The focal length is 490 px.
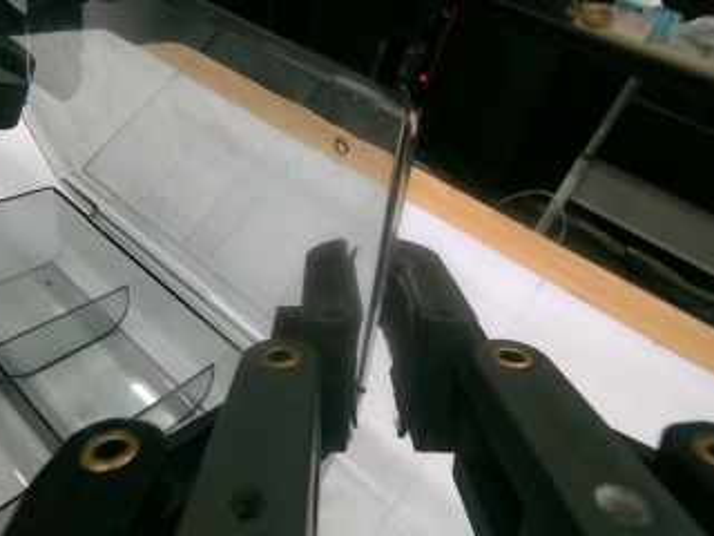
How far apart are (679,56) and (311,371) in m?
1.130

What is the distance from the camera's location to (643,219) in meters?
1.484

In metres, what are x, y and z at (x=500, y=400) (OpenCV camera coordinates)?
(0.018, 0.017, 0.063)

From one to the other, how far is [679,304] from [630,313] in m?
1.549

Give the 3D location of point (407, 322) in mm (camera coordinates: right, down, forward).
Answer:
(9, 10, 86)

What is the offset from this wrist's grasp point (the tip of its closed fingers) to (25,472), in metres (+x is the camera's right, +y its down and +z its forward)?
(-0.121, 0.067, 0.053)

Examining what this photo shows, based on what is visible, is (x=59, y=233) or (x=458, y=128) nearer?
(x=59, y=233)

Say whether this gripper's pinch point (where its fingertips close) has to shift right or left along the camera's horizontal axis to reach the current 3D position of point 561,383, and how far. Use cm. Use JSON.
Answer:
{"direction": "right", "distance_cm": 2.5}

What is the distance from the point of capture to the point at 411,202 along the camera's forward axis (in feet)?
1.388

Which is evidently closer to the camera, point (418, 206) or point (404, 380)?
point (404, 380)

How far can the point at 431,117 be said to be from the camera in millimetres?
1934

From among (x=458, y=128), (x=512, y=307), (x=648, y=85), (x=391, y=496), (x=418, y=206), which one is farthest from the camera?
(x=458, y=128)

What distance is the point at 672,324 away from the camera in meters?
0.386

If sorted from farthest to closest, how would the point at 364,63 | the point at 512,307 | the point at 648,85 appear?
the point at 364,63 > the point at 648,85 > the point at 512,307

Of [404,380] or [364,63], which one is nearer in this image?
[404,380]

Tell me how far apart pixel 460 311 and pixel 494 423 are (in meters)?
0.022

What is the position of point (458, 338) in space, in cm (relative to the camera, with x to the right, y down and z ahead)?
(1.6, 1.1, 7.8)

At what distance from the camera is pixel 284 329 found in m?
0.081

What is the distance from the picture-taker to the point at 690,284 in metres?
1.720

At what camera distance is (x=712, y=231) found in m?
1.406

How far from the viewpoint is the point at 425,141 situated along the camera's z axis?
1.982m

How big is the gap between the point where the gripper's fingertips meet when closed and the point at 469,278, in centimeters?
23.0

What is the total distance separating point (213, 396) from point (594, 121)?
1514mm

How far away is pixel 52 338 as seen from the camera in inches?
7.63

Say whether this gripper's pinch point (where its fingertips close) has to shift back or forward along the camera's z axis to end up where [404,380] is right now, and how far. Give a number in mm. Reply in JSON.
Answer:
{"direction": "back", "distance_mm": 28}

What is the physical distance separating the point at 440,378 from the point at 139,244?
0.551 feet

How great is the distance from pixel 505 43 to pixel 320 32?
2.113 feet
